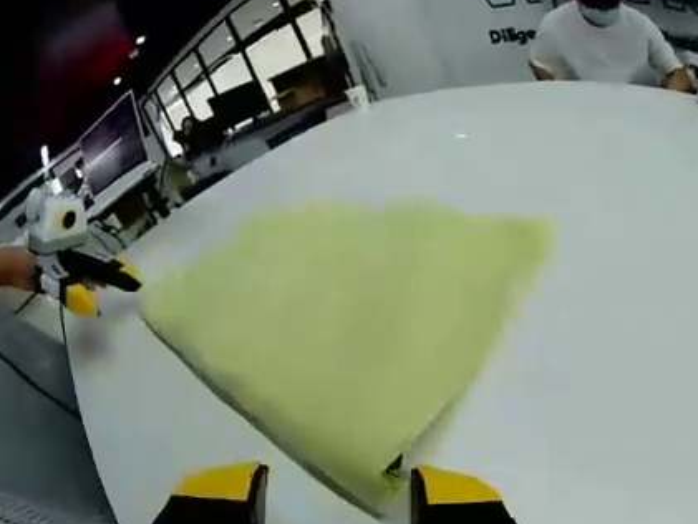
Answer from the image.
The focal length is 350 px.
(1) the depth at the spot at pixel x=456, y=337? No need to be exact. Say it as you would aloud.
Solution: Eighteen centimetres.
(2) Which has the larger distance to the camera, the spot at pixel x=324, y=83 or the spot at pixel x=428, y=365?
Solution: The spot at pixel x=324, y=83.
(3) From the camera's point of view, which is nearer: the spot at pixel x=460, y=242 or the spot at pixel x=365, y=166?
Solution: The spot at pixel x=460, y=242.
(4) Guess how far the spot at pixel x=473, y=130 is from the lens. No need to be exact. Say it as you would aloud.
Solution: Fifty-one centimetres.
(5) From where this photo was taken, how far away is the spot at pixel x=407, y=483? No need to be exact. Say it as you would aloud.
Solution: Twelve centimetres.
